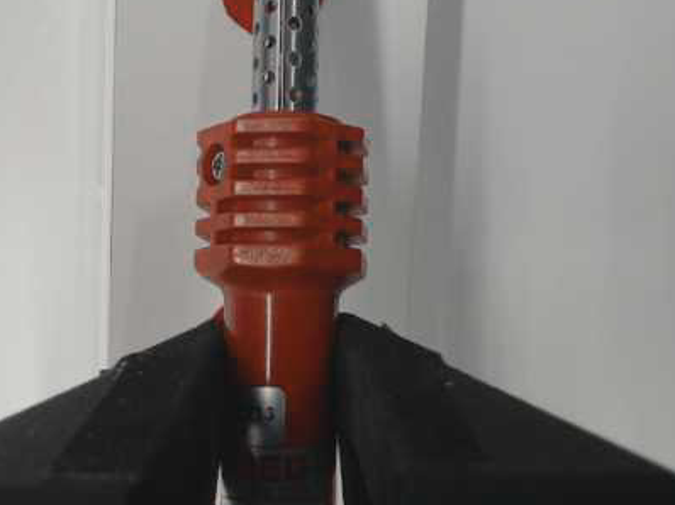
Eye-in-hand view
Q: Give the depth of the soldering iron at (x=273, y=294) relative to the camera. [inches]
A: Depth: 5.9 in.
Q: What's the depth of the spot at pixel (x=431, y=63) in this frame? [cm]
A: Approximately 21.7 cm.
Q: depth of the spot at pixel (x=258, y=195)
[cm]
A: About 14.8 cm.
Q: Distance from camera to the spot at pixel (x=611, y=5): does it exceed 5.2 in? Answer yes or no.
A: Yes
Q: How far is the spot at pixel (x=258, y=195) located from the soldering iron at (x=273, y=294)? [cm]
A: It's about 1.3 cm.
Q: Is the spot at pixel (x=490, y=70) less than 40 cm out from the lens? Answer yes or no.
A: Yes
